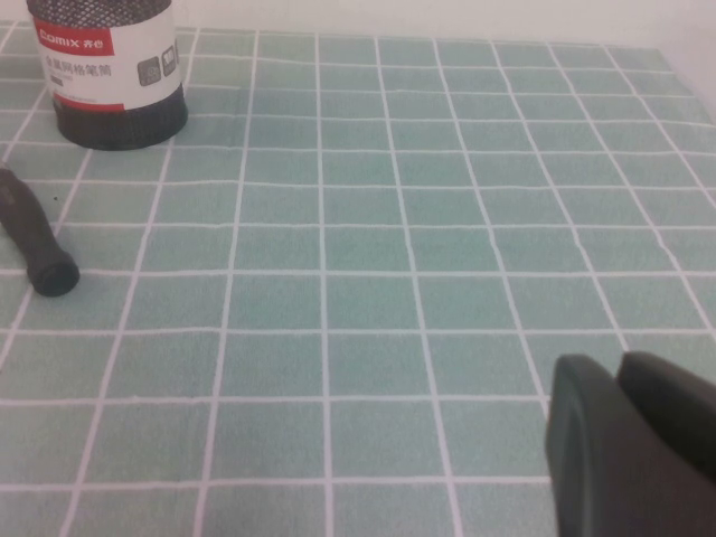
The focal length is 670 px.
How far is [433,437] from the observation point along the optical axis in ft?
0.981

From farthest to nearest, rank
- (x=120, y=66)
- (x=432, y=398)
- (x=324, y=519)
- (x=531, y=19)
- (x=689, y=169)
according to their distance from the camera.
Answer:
1. (x=531, y=19)
2. (x=689, y=169)
3. (x=120, y=66)
4. (x=432, y=398)
5. (x=324, y=519)

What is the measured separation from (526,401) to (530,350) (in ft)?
0.110

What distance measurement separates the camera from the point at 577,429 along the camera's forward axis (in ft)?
0.322

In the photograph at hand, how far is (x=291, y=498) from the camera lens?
0.270 metres

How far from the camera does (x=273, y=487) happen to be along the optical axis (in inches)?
10.73

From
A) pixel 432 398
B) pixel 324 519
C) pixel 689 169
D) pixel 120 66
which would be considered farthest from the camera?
pixel 689 169

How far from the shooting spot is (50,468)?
0.268m

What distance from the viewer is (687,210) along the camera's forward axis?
1.527 ft

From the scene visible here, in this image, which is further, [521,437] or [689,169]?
[689,169]

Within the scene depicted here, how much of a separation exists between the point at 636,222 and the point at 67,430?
0.361 m

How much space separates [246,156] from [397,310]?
0.172 metres

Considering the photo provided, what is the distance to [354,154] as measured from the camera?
0.473 meters

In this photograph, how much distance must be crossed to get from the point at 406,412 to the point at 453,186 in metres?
0.196

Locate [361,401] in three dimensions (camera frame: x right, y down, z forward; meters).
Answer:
(0.006, 0.058, 0.309)

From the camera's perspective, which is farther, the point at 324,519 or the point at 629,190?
the point at 629,190

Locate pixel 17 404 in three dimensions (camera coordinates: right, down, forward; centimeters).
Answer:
(-14.0, 5.5, 28.8)

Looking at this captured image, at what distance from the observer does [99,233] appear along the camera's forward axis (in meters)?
0.380

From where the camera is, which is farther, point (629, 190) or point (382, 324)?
point (629, 190)

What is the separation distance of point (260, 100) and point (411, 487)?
0.341 m

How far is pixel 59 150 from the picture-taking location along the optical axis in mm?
438

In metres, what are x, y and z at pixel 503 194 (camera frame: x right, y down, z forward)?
(0.104, -0.054, 0.453)
